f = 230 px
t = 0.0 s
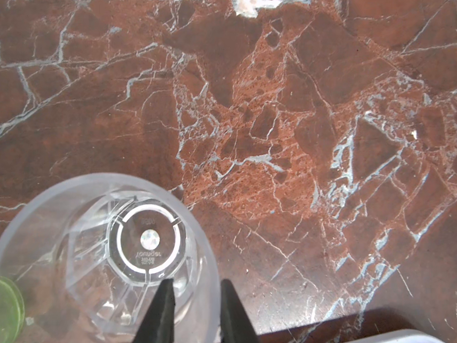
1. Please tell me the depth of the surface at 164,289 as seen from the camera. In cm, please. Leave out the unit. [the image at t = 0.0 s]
8.6
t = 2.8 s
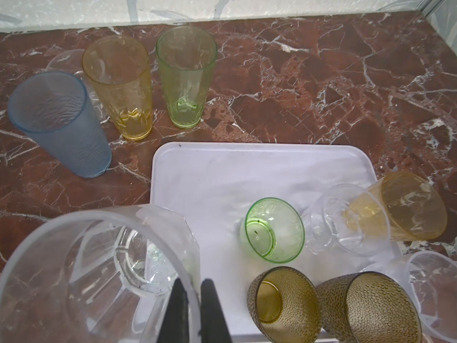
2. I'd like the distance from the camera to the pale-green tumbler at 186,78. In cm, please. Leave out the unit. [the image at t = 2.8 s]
29.4
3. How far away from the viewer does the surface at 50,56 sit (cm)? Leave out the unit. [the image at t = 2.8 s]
41.4
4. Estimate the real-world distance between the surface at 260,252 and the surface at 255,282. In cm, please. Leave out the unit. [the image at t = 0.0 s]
2.1
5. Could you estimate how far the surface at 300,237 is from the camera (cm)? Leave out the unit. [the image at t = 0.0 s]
18.4
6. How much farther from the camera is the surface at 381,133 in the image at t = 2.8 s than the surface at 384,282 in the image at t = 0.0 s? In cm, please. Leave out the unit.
30.0
